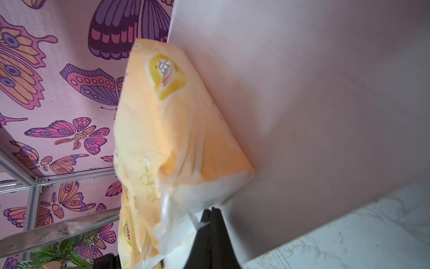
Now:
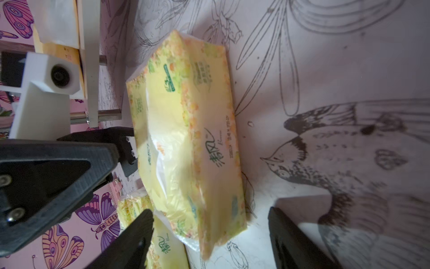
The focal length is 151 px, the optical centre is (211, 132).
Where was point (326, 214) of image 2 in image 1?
moved
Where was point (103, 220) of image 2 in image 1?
out of view
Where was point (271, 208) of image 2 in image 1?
moved
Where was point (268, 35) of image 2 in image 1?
out of view
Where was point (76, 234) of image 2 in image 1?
out of view
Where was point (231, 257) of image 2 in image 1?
out of view
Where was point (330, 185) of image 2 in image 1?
out of view
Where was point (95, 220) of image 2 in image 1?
out of view
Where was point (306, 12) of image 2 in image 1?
out of view
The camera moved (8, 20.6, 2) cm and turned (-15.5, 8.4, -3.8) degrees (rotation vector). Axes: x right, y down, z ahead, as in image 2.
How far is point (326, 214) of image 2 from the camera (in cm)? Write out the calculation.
Same point in image 1: it moved, so can't triangulate
Estimated depth ≈ 7.5 cm
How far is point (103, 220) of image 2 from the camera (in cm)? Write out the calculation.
Same point in image 1: out of view, so can't triangulate
Estimated depth ≈ 67.7 cm
